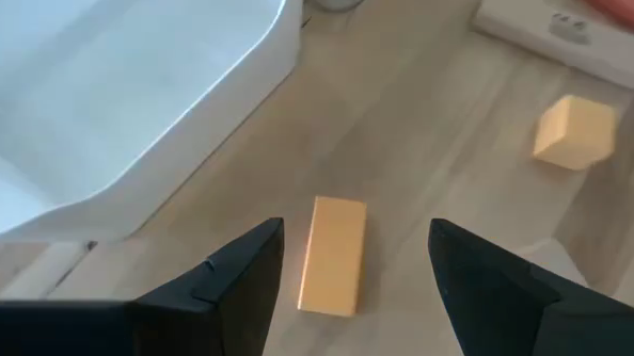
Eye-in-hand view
Query: To close up the space between the gripper and the orange block @ (330,286), which way should the gripper move sideways?
Result: left
Query: are the fingers sitting to the right of the red block @ (633,1)? Yes or no?
Result: no
Query: Should the red block @ (633,1) go down or up in the frame in order to reach the orange block @ (330,286)?
Result: down
